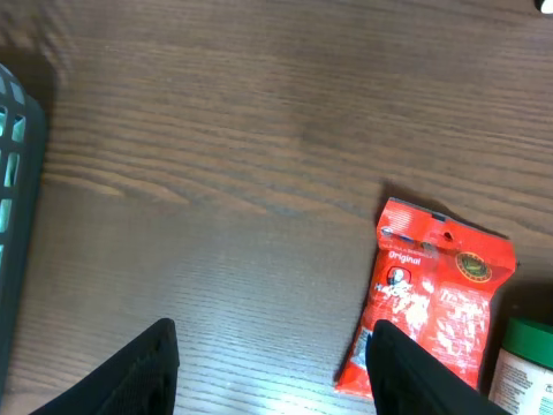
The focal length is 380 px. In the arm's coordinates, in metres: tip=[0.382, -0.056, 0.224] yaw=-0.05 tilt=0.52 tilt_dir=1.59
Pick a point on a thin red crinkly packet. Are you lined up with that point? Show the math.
Thin red crinkly packet: at (444, 265)
Going straight down, the gripper lands at: (276, 263)
Gap right in the image ≈ 0.130 m
Gap up in the image ≈ 0.003 m
Image right, in the arm's axes = (cos(yaw), sin(yaw)) = (cos(-0.05), sin(-0.05)) = (0.999, -0.050)
Image up, in the arm's axes = (-sin(yaw), cos(yaw)) = (0.050, 0.999)
Move = gap right * image right + gap up * image up = 0.130 * (0.999, -0.050) + 0.003 * (0.050, 0.999) = (0.130, -0.004) m
Goal = tip + move = (0.382, -0.056) + (0.130, -0.004) = (0.512, -0.060) m
Length of the move = sqrt(0.130^2 + (-0.004)^2) = 0.130 m
Lined up (within 0.02 m)? 0.130 >= 0.02, so no
